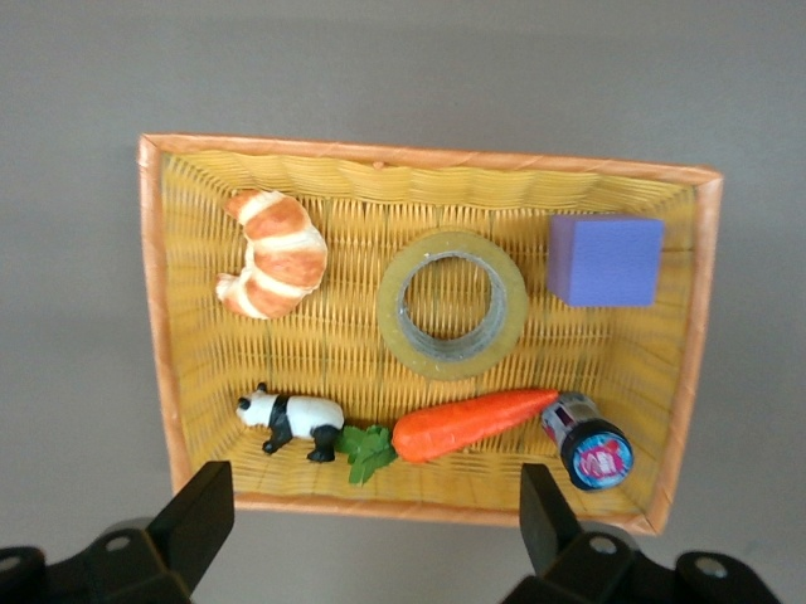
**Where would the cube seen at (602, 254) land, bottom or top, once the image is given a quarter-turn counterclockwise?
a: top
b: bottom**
a

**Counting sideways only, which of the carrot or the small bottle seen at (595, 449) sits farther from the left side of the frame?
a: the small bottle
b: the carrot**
a

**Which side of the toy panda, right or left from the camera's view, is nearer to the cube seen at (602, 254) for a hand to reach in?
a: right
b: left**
a

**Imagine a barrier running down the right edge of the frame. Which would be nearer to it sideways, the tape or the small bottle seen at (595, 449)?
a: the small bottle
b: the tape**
a

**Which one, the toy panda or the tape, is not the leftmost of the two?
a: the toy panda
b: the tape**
b

